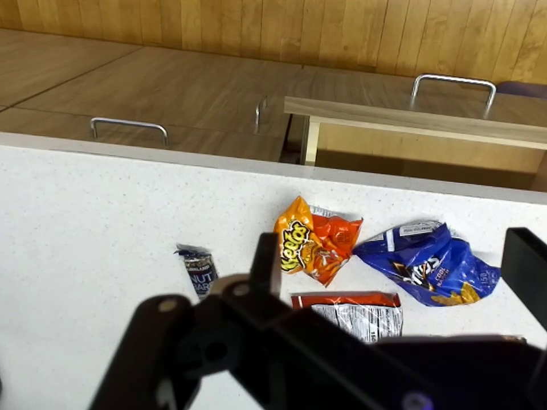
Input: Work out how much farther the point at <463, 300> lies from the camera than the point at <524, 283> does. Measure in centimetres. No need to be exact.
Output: 32 cm
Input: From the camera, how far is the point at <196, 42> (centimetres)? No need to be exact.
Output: 125 cm
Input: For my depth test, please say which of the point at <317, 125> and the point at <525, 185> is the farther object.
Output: the point at <525, 185>
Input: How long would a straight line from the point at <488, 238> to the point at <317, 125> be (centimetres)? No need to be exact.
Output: 25 cm
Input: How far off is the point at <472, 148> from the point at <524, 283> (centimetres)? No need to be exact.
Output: 51 cm
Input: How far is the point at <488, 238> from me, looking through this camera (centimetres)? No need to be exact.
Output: 49 cm
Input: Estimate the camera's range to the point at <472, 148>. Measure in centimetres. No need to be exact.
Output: 59 cm
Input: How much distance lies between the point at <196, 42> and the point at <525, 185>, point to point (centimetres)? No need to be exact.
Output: 99 cm
